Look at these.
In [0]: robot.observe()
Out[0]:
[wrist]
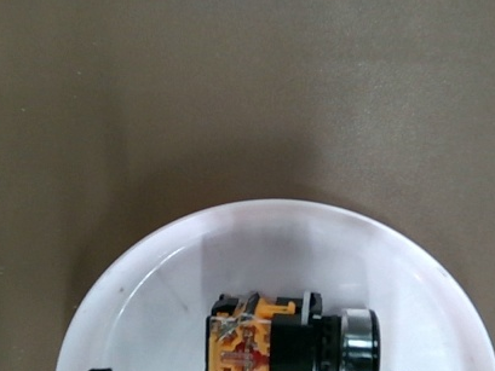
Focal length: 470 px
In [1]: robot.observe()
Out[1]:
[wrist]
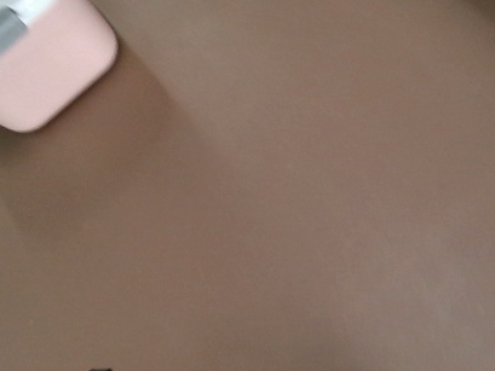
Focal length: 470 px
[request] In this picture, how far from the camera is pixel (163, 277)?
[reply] 0.518 meters
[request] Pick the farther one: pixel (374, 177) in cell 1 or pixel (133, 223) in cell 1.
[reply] pixel (133, 223) in cell 1
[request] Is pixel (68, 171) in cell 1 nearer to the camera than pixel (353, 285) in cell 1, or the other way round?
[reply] pixel (353, 285) in cell 1
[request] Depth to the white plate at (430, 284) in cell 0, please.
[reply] 0.180 meters
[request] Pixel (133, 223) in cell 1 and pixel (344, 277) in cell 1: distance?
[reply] 0.254 meters
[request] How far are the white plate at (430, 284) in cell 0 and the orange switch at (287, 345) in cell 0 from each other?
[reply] 0.062 meters
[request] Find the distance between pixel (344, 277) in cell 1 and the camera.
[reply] 0.452 meters
